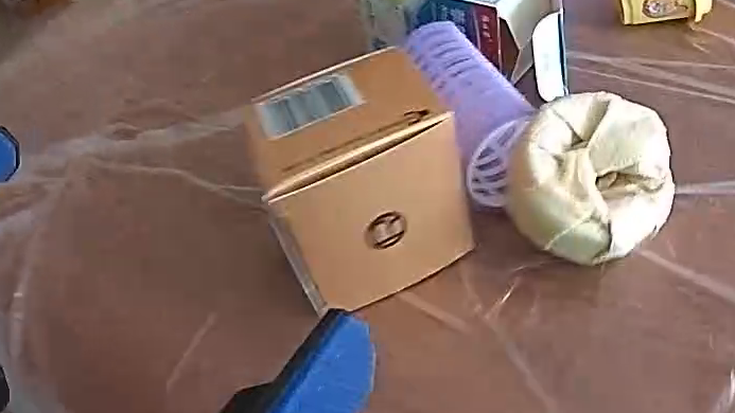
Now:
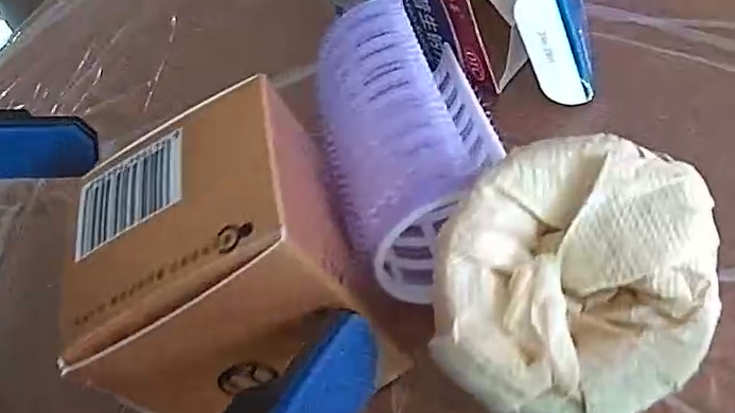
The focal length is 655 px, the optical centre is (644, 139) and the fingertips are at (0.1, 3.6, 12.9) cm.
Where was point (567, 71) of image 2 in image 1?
[555, 78]
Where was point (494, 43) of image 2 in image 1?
[508, 59]
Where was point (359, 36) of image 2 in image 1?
[431, 43]
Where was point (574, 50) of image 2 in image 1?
[561, 64]
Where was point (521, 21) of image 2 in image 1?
[534, 43]
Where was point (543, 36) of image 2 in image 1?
[544, 54]
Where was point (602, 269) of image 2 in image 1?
[611, 158]
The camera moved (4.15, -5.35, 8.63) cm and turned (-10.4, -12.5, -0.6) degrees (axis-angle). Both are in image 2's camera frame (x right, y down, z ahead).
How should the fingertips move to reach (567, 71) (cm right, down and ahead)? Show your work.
In image 1: (555, 78)
Lens distortion: small
With the camera's turn undone = (555, 78) rotated by (10.4, 12.5, 0.6) degrees = (700, -45)
Disparity in x = 700 - 567 = 133 px
Pixels from centre = 700 - 644 = 56 px
Depth = (focal length * move right - pixels from centre * move ahead) / disparity = (655 * 4.15 - 56 * 8.63) / 133 = (2718.25 - 483.28) / 133 = 2234.97 / 133 = 16.8 cm
Right of the camera = (x - centre x) * depth / focal length = (567 - 644) * 16.8 / 655 = -2.0 cm
Down from the camera = (y - centre y) * depth / focal length = (71 - 139) * 16.8 / 655 = -1.7 cm
Offset = (right, down, depth) - fingertips = (-2.0, -1.7, 16.8) - (0.1, 3.6, 12.9) = (-2.1, -5.3, 3.9) cm
Would the fingertips close on that exact spot? no
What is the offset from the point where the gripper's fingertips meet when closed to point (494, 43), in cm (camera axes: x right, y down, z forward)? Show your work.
In image 1: (508, 59)
Lens distortion: small
With the camera's turn undone = (508, 59) rotated by (10.4, 12.5, 0.6) degrees = (652, -64)
Disparity in x = 652 - 494 = 158 px
Pixels from centre = 652 - 644 = 8 px
Depth = (focal length * move right - pixels from centre * move ahead) / disparity = (655 * 4.15 - 8 * 8.63) / 158 = (2718.25 - 69.04) / 158 = 2649.21 / 158 = 16.8 cm
Right of the camera ~ -4.0 cm
Down from the camera ~ -2.5 cm
Offset = (right, down, depth) - fingertips = (-4.0, -2.5, 16.8) - (0.1, 3.6, 12.9) = (-4.1, -6.1, 3.9) cm
Would the fingertips close on that exact spot? no
